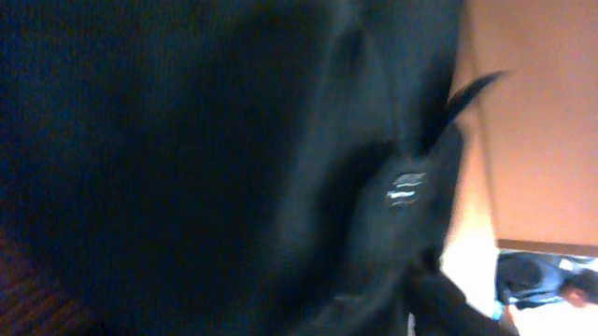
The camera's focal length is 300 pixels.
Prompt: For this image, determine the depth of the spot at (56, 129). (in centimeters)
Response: It's about 7.2 centimeters away.

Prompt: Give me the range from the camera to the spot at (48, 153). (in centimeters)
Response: Maybe 7.1 centimeters.

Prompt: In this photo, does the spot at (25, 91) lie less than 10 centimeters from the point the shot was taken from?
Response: yes

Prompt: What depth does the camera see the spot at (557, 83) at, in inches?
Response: The depth is 26.0 inches.

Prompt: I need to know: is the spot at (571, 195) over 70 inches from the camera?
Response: no

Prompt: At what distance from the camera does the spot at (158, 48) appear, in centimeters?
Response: 9.0 centimeters, roughly.

